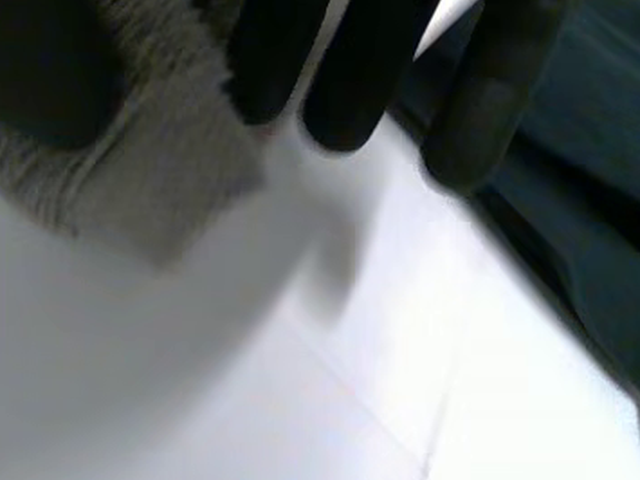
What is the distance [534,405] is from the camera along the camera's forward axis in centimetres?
19.9

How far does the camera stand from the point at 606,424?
216 mm

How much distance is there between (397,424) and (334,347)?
2.2 cm

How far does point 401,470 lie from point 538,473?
0.157 feet

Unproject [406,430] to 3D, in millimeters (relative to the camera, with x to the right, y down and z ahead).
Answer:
(19, 42, 165)

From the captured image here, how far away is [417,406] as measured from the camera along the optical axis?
172mm

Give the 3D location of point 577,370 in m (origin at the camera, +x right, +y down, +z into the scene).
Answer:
(0.073, 0.037, 0.218)

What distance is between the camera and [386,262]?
0.185m

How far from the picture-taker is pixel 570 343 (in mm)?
222

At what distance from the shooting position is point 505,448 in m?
0.183

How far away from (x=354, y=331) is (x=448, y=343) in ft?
0.097

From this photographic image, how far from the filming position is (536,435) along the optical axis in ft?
0.635

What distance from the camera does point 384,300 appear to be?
0.582 ft

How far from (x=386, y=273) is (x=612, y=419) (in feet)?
0.288

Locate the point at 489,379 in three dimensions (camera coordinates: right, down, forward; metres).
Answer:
(0.042, 0.035, 0.190)

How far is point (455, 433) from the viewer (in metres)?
0.173
